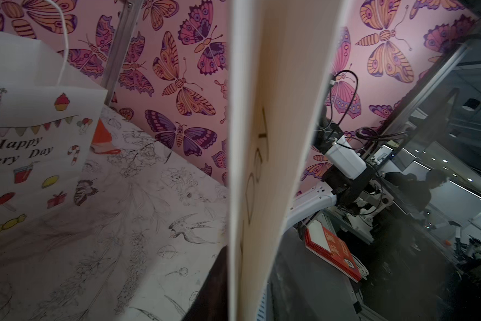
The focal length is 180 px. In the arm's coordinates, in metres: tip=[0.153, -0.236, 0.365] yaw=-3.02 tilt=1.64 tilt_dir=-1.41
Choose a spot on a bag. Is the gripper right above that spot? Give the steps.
Bag: pixel (48, 112)
Spot straight below the gripper: below the image
Error right in the image: about -0.267 m
Error up in the image: about 0.197 m
Image right, in the arm's axes = (cos(yaw), sin(yaw)) = (cos(-3.02), sin(-3.02)) = (-0.993, -0.121)
Image up, in the arm's axes = (-sin(yaw), cos(yaw)) = (0.121, -0.993)
Move = error right * image right + error up * image up = -0.267 * (-0.993, -0.121) + 0.197 * (0.121, -0.993) = (0.289, -0.163) m
Target = tip + move = (0.153, -0.236) + (0.289, -0.163) = (0.442, -0.399) m
Distance to move = sqrt(0.289^2 + (-0.163)^2) = 0.332 m
Lined up (within 0.02 m)? 0.332 >= 0.02, so no
